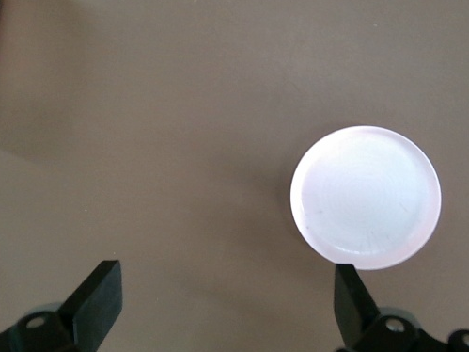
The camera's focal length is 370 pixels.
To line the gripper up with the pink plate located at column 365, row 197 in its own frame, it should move 0.16 meters right and 0.05 meters down.
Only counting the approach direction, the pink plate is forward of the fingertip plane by 0.31 meters.
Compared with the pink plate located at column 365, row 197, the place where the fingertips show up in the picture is lower.
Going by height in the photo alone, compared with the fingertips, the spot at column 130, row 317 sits lower.
